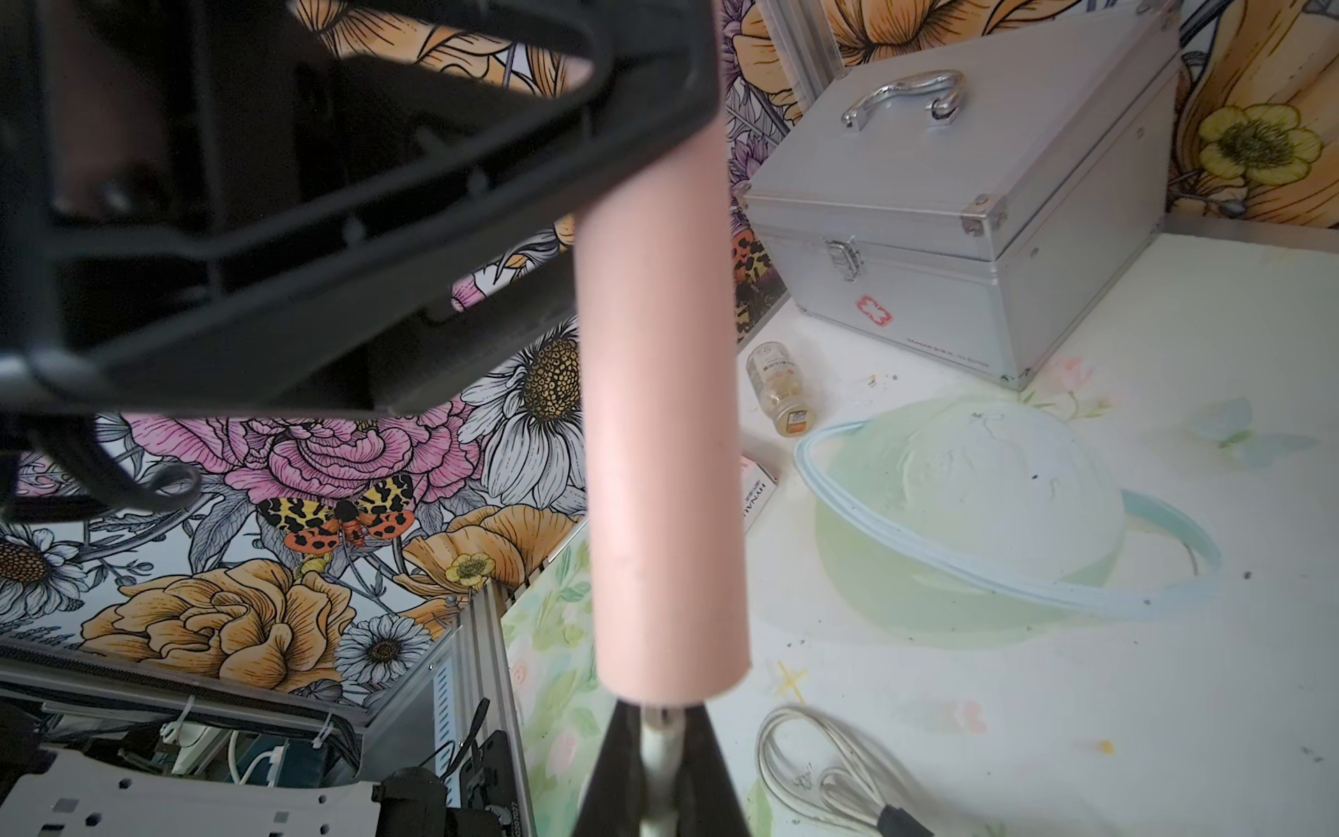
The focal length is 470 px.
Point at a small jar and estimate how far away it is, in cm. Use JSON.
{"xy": [774, 373], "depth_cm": 46.9}
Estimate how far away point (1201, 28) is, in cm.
29.0
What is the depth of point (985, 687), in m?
0.290
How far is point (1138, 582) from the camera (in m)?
0.271
